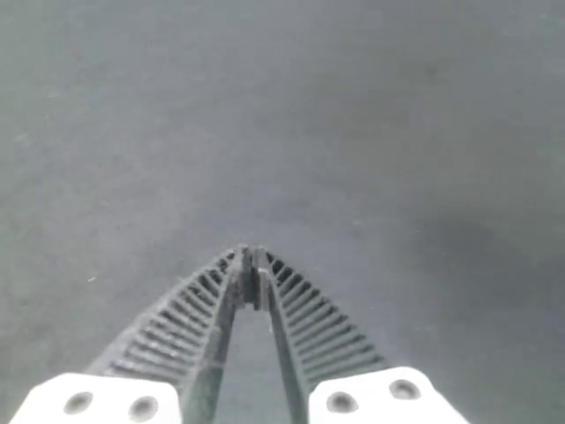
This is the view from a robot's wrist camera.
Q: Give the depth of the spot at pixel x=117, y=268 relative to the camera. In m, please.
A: It's about 0.205 m away.
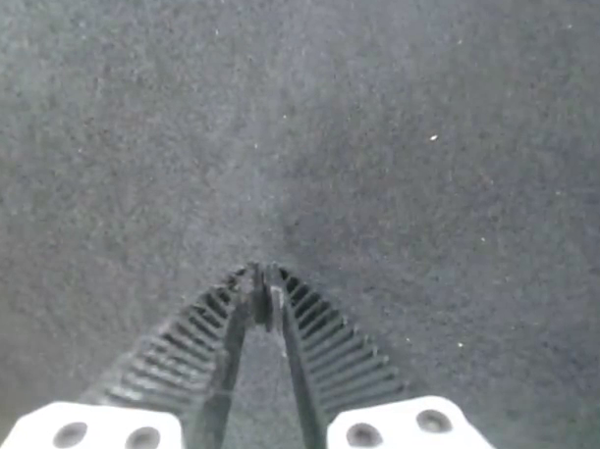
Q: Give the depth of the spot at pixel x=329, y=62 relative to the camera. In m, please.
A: It's about 0.123 m away.
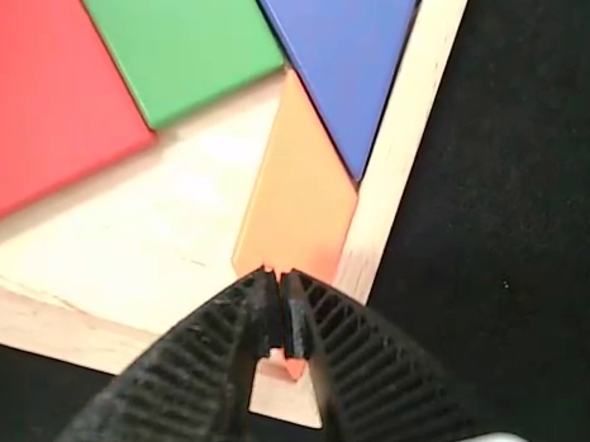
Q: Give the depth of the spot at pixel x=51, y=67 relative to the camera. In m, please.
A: It's about 0.139 m away.
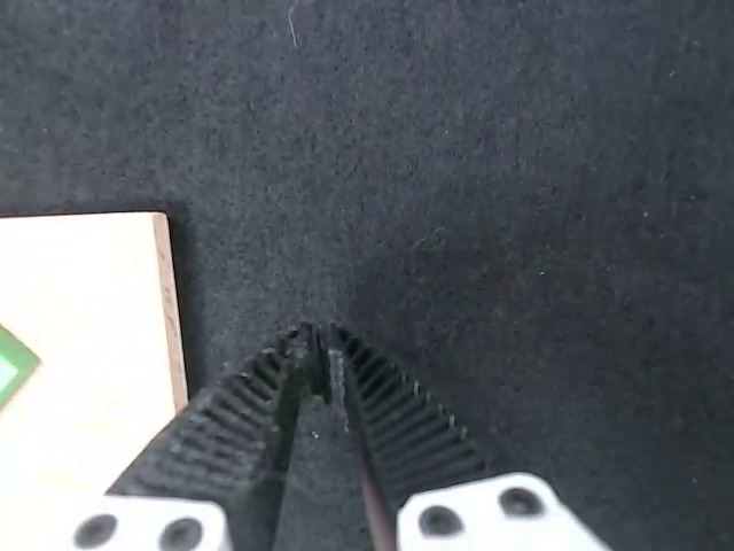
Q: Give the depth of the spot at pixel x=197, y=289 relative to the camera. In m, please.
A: It's about 0.137 m away.
